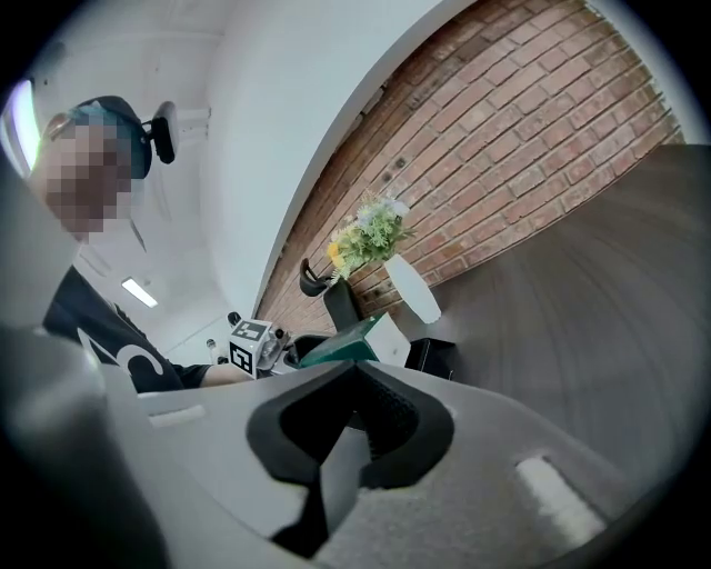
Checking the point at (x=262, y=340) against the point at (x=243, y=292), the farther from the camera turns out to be the point at (x=243, y=292).
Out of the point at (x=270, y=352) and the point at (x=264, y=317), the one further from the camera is the point at (x=264, y=317).
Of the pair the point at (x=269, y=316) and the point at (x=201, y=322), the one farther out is the point at (x=201, y=322).
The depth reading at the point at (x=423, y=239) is 0.57 m.
